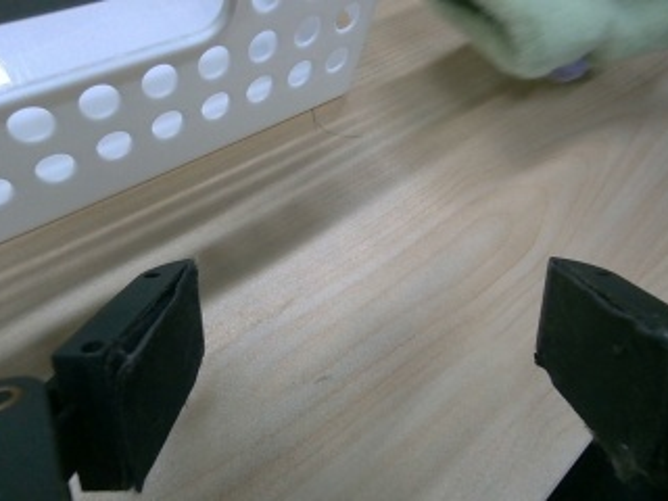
- Judging by depth only, is the spot at pixel 174,142 nearer to the viewer than the spot at pixel 397,86?
= Yes
- Judging by depth only, is the spot at pixel 326,61 nearer to the viewer than the spot at pixel 631,180?
= Yes
- Judging by depth only, is the spot at pixel 318,280 nearer to the viewer than the spot at pixel 155,481?
= No
- Would the spot at pixel 618,232 be more than 2.7 inches from the camera in this shot?
= Yes
